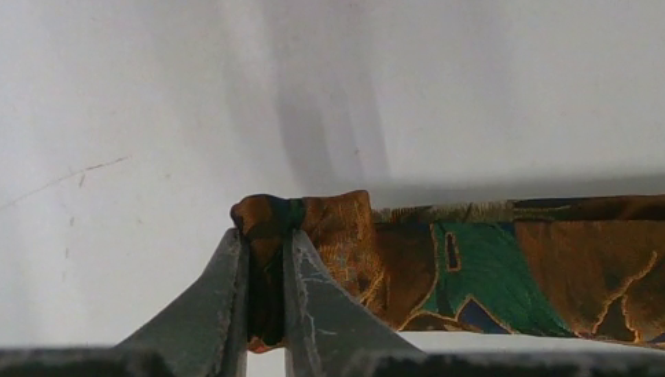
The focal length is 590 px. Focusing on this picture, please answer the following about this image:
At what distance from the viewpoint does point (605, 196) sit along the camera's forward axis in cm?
16.4

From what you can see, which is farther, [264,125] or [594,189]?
[264,125]

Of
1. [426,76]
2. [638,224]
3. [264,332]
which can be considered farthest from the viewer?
[426,76]

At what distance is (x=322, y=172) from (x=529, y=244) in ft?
0.227

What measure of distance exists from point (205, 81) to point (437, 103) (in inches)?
3.35

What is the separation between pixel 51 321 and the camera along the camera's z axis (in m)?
0.262

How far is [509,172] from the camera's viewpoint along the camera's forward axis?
0.569 feet

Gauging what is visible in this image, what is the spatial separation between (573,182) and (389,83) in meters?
0.059

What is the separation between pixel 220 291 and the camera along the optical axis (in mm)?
98

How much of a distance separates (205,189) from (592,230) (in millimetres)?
129

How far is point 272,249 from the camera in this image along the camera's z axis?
0.433 feet

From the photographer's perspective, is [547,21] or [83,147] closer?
[547,21]

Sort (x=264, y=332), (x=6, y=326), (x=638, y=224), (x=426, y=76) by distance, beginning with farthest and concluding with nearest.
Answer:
(x=6, y=326) → (x=426, y=76) → (x=638, y=224) → (x=264, y=332)

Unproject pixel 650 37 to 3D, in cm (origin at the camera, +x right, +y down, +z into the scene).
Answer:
(8.0, -3.8, 15.5)

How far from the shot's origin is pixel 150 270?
233mm

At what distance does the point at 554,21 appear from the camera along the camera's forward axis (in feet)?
0.536

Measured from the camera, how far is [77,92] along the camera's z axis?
9.37 inches

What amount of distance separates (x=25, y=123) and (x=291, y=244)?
7.29 inches

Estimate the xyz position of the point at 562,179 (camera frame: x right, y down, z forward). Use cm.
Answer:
(6.3, -0.3, 16.8)

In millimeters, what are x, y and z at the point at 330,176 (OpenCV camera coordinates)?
(-1, -4, 196)

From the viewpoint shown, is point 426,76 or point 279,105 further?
point 279,105

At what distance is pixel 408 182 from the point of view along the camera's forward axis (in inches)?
7.31

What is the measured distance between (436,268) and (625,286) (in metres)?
0.046
